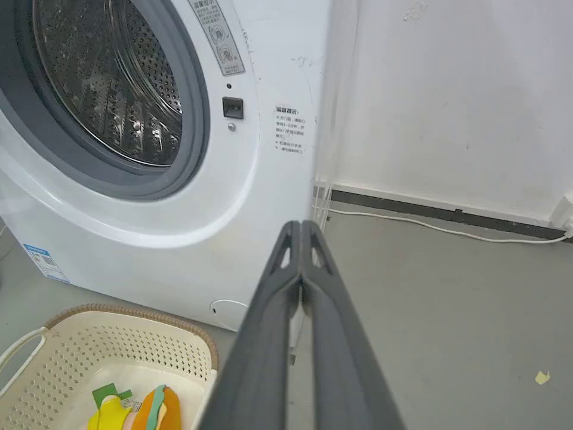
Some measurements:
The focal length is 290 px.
Camera distance of point x=24, y=380? Give it in inches. Format: JSON
=> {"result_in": 17.3}
Camera distance of point x=465, y=272? Give it in inches. Format: JSON
=> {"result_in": 31.3}
Camera distance of point x=299, y=194? Give it in inches. Format: JSON
=> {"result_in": 14.1}
Camera distance of point x=510, y=37? Give it in inches. Format: JSON
=> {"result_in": 25.8}
Camera distance of point x=197, y=202? Give it in inches. Format: JSON
=> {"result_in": 17.4}
Camera distance of point x=172, y=303? Give it in inches. Format: JSON
=> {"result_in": 23.6}
depth of point x=488, y=235
Give it in inches. Format: JSON
=> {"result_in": 35.5}
